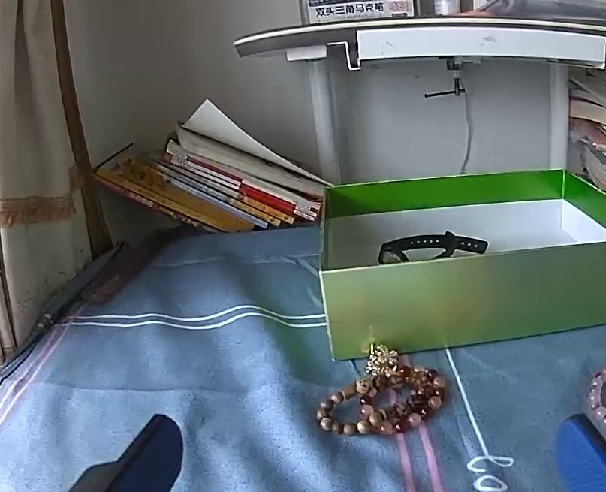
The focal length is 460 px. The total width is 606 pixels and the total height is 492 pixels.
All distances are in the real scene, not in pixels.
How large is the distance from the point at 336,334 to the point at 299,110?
0.456m

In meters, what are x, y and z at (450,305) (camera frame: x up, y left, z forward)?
(-0.040, -0.100, 0.303)

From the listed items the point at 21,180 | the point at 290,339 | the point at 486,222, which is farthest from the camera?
the point at 486,222

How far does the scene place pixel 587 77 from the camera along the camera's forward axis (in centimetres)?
53.4

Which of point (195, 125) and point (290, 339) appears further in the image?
point (195, 125)

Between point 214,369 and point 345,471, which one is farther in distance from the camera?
point 214,369

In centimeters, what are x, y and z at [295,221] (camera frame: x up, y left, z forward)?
(3.2, 1.0, 59.1)

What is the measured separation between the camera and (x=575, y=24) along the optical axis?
356 mm

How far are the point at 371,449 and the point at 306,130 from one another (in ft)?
1.772

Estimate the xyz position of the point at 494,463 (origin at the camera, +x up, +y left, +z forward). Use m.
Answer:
(-0.117, -0.101, 0.214)

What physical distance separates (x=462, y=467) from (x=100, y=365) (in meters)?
0.303

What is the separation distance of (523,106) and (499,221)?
0.295 metres

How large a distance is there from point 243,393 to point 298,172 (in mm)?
327

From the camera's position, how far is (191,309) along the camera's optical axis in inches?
16.98

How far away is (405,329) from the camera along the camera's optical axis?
314mm

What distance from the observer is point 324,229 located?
14.92 inches

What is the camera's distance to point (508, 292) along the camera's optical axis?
0.973 ft

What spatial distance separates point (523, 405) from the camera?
0.818 feet

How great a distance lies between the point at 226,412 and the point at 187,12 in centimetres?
59.7

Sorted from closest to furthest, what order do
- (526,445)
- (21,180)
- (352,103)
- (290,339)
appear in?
(526,445)
(290,339)
(21,180)
(352,103)

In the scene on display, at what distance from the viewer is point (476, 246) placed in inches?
17.55

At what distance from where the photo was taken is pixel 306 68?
25.97 inches

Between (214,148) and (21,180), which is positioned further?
(214,148)
